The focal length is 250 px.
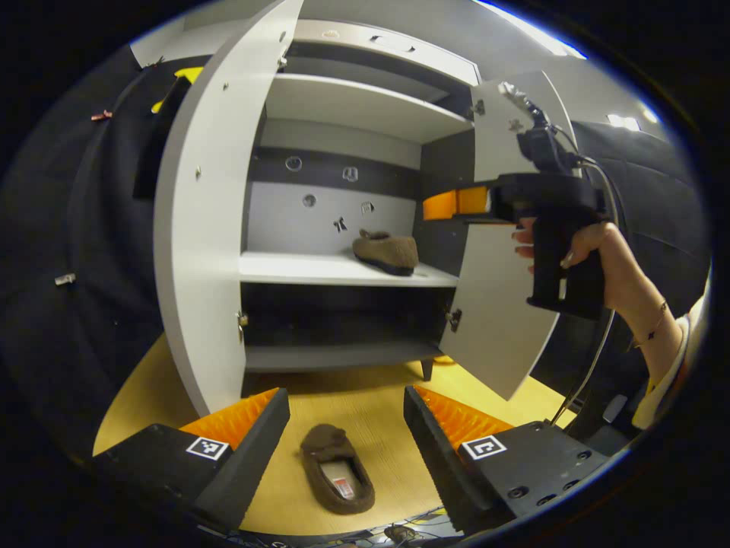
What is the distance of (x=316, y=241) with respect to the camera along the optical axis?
675 mm

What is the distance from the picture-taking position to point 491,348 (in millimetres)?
412

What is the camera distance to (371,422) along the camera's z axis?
0.418m

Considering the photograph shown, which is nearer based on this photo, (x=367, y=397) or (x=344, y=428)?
(x=344, y=428)

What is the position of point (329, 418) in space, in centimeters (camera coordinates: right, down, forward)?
(-6.7, 33.8, 41.8)

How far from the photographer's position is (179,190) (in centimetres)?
11.7

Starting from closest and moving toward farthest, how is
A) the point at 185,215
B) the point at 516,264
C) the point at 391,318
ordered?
the point at 185,215 → the point at 516,264 → the point at 391,318

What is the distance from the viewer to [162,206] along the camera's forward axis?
0.111 meters

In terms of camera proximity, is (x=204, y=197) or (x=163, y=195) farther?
(x=204, y=197)

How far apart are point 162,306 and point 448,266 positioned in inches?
23.26

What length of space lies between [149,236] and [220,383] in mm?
781

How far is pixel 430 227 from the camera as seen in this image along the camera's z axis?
0.669 metres

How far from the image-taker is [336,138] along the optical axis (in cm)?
59.6

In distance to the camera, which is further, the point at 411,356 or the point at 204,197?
the point at 411,356

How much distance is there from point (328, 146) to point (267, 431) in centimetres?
71.3

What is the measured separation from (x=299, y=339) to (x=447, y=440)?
0.484m

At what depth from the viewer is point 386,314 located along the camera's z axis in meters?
0.727

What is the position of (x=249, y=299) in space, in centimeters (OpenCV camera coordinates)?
(-33.4, 8.3, 64.3)

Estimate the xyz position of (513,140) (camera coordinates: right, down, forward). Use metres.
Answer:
(0.311, -0.308, 0.357)

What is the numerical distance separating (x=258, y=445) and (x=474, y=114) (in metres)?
0.745

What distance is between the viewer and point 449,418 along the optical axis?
0.096m

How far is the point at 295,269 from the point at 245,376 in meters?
0.278

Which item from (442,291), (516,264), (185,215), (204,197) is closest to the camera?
(185,215)
